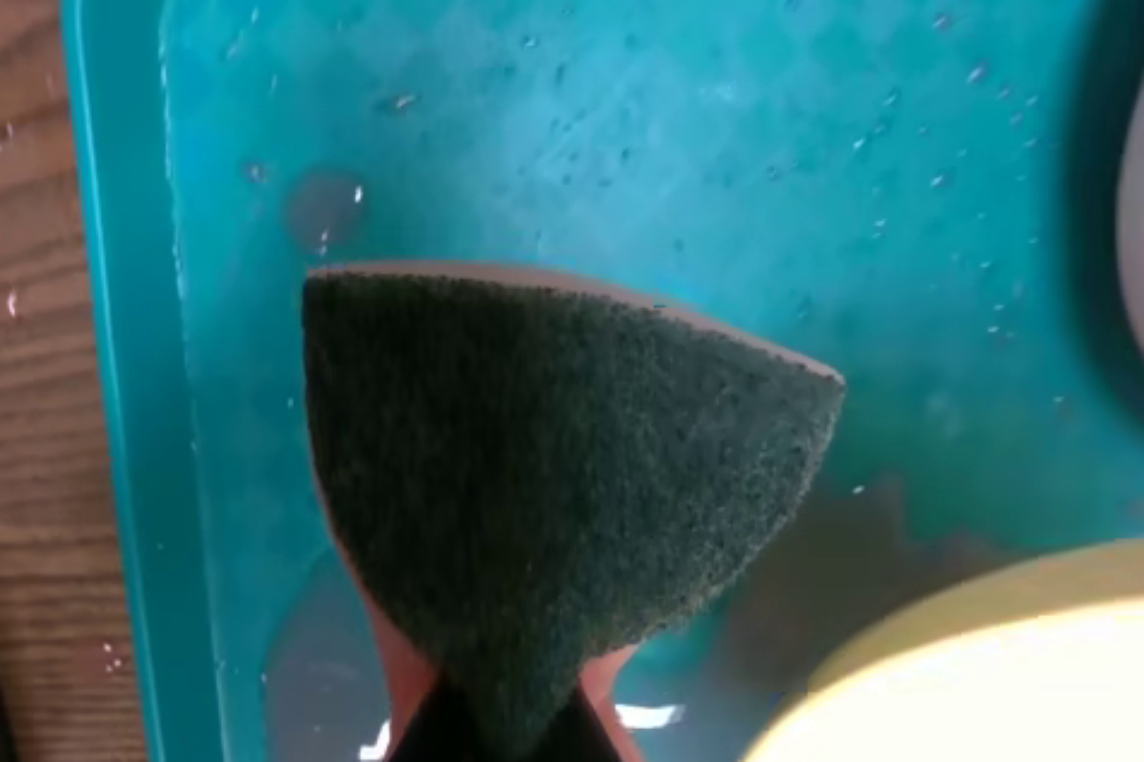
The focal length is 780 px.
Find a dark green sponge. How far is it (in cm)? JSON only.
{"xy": [573, 441], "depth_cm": 7.9}
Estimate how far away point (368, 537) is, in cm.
8.2
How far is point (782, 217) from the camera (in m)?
0.191
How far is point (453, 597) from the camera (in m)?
0.079
